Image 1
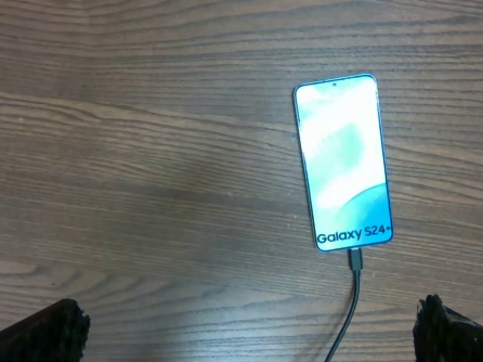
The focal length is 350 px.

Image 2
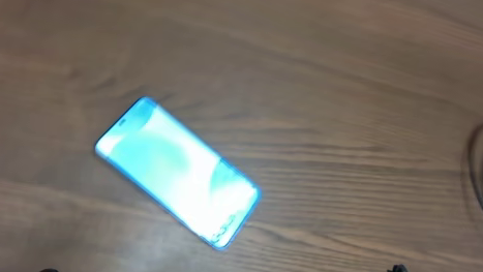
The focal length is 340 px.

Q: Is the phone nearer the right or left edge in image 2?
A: left
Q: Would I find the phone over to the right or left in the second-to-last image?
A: right
